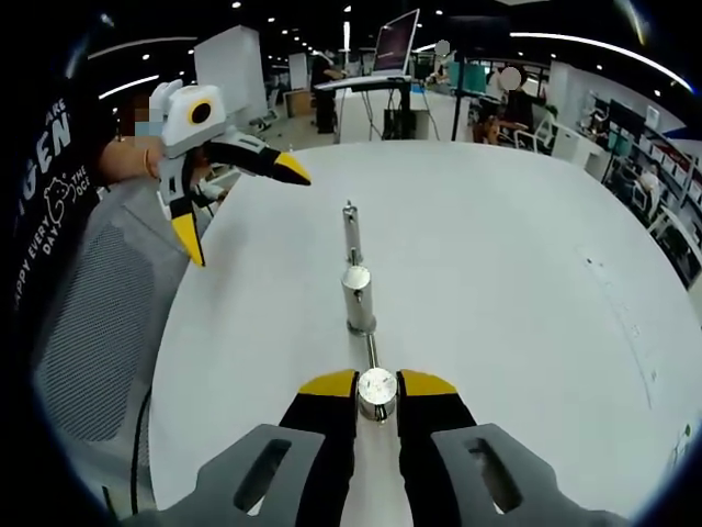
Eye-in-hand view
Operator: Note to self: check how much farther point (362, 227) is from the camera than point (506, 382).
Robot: 13.6 cm
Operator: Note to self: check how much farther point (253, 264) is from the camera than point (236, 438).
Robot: 12.6 cm
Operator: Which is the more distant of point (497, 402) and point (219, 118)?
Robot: point (219, 118)
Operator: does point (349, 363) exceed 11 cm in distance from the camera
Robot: yes
